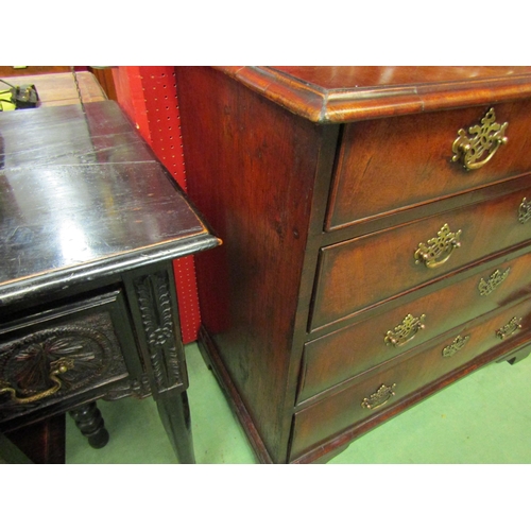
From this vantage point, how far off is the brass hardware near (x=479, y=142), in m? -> 0.658 metres
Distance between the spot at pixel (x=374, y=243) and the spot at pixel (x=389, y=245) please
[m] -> 0.034 metres
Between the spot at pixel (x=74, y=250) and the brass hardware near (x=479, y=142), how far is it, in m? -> 0.568 metres
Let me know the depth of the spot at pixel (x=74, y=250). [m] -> 0.574 metres
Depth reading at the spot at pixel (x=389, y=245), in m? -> 0.721 metres
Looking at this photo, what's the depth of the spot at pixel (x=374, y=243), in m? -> 0.701 metres
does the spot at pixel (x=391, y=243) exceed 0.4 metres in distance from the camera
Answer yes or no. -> Yes
